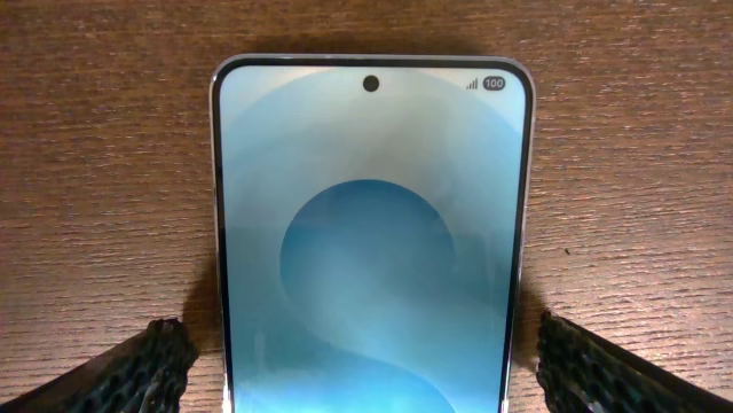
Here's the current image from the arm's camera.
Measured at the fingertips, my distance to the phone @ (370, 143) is 4.9 cm.
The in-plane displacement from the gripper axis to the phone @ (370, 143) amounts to 0.2 cm right and 4.8 cm up.
